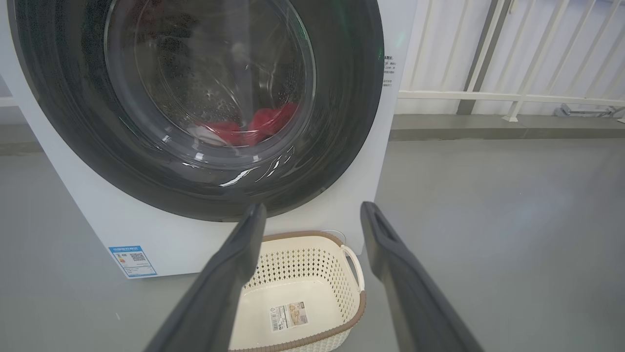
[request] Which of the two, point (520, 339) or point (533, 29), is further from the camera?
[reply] The farther one is point (533, 29).
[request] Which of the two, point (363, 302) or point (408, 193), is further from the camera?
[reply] The farther one is point (408, 193).
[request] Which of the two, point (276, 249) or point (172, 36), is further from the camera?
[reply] The farther one is point (276, 249).
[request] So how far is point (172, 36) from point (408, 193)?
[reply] 83.0 centimetres
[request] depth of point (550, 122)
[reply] 128.5 centimetres, roughly.
